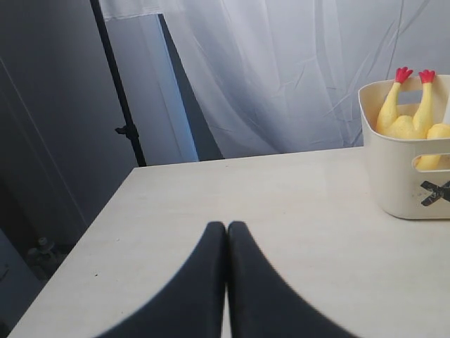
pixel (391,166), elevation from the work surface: 0.097 m.
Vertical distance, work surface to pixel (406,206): 0.030 m.
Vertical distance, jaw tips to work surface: 0.302 m.
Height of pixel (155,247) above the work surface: 0.000 m.
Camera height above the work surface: 0.384 m.
